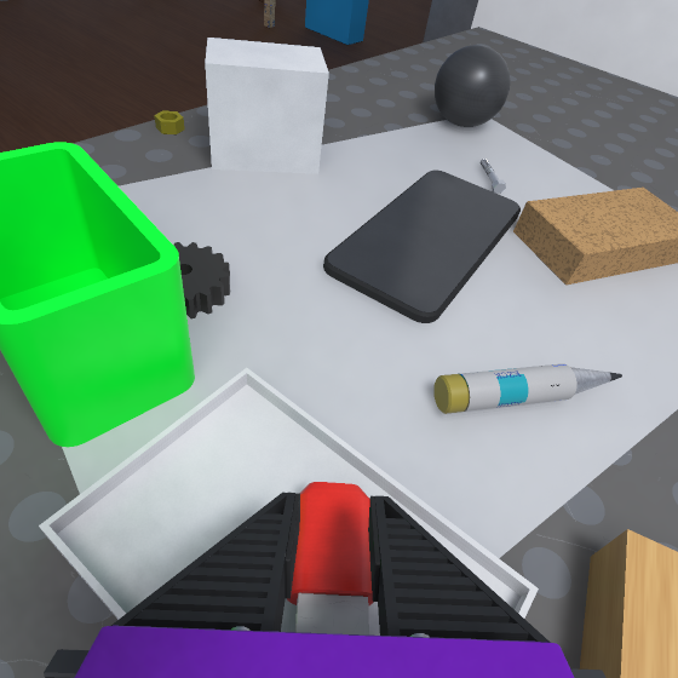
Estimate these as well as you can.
Q: What's the z-distance of the plug seen at <333, 561> from the camera in inches? No need to be exact.
A: Approximately 7 inches.
Q: For this photo, is the box seen at <601, 234> or the bolt seen at <496, 183> closer to the camera?
A: The box.
Q: Distance of the bin seen at <98, 328> from the lens in inches? No need to be exact.
A: Approximately 7 inches.
